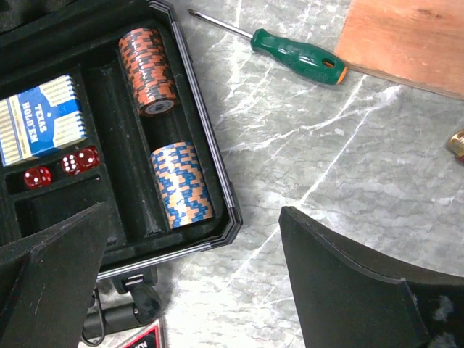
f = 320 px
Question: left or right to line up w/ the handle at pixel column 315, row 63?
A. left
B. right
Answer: B. right

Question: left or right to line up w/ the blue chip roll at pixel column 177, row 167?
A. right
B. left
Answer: B. left

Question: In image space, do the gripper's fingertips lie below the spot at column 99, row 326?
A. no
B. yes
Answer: A. no

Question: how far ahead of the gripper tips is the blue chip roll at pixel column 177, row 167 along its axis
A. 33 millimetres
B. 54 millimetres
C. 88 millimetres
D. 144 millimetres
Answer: C. 88 millimetres

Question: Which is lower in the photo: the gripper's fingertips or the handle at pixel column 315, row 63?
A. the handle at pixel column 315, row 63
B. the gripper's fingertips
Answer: B. the gripper's fingertips

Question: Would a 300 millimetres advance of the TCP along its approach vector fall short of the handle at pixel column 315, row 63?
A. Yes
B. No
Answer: B. No

